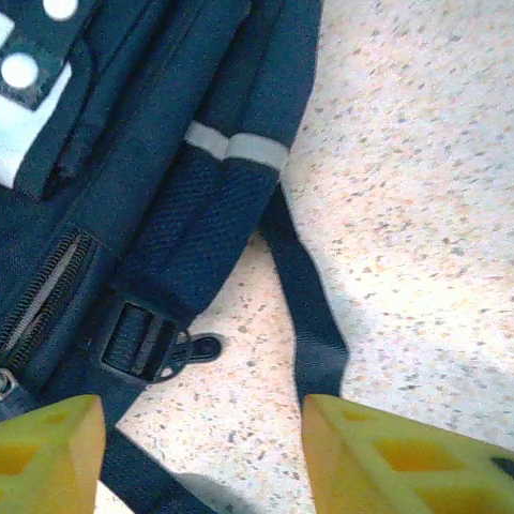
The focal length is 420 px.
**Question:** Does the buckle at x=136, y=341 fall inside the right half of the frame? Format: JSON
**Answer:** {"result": "no"}

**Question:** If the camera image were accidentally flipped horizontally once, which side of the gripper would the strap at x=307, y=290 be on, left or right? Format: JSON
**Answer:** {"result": "left"}

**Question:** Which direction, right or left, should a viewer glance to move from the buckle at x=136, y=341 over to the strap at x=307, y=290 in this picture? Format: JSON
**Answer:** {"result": "right"}

